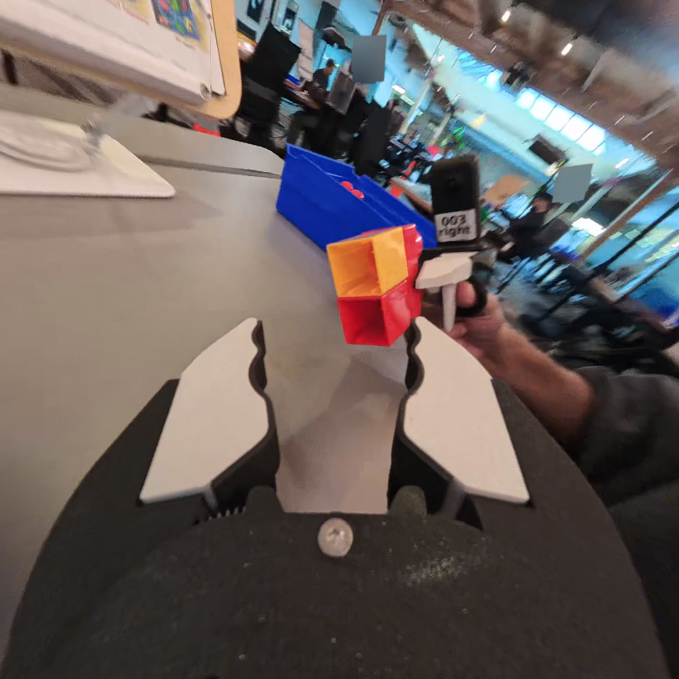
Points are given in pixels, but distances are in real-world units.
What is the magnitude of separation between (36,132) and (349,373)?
1.429 ft

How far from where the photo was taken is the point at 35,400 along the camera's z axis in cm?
15.9

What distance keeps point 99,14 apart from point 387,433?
1.366 feet

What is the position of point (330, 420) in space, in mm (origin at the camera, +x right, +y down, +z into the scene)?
(-8, 68, 241)

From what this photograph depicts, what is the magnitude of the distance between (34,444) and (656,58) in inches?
190.88

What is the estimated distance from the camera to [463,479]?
0.202 ft

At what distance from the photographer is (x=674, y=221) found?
13.347 ft

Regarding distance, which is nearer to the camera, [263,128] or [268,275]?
[268,275]

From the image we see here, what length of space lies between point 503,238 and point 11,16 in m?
2.96

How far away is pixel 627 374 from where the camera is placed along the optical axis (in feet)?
1.21

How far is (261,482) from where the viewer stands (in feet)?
0.24

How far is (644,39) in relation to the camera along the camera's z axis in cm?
263.3

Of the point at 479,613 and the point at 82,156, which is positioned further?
the point at 82,156

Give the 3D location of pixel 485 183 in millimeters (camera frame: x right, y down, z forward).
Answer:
(2437, -2614, 4770)

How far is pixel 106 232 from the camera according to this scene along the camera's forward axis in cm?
27.5

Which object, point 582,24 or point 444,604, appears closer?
point 444,604

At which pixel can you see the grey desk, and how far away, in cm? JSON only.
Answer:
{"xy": [147, 294], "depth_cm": 24.6}

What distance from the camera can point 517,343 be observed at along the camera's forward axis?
0.35 m
